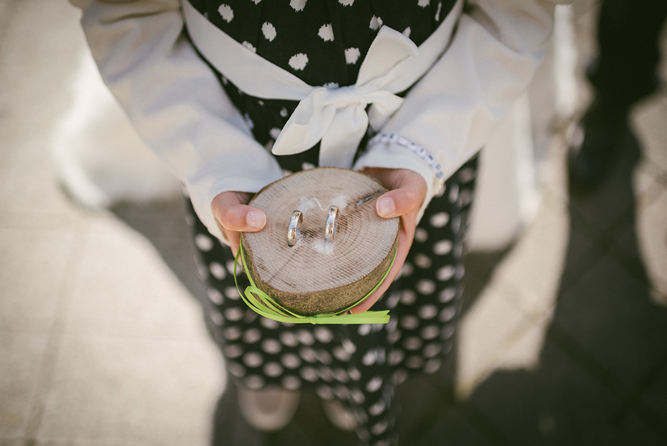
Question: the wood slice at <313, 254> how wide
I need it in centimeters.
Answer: Looks like 9.5 cm.

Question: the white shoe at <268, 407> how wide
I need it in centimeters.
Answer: Looks like 6.4 cm.

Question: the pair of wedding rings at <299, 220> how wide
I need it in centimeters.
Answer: Looks like 3.0 cm.

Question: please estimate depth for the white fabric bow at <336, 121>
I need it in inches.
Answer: Its depth is about 13.0 in.

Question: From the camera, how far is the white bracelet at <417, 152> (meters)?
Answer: Roughly 0.330 m.

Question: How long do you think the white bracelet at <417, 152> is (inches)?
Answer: 2.2 in.

